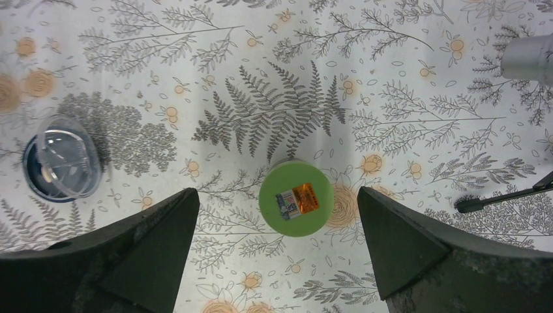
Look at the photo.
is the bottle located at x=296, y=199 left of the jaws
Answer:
no
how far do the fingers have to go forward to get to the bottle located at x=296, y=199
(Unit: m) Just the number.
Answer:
0.016
